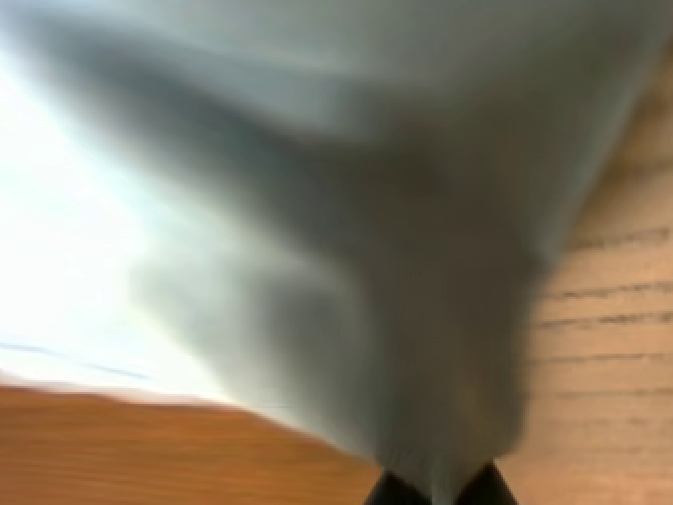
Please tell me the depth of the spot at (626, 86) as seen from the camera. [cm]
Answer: 7.3 centimeters from the camera.
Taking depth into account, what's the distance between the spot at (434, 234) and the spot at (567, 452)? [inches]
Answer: My estimate is 2.3 inches.
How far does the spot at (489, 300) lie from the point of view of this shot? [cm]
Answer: I'd estimate 10.3 centimeters.
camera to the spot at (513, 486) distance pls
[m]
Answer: The depth is 0.138 meters.
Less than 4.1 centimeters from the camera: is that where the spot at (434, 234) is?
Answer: no
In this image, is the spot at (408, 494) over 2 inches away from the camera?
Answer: yes
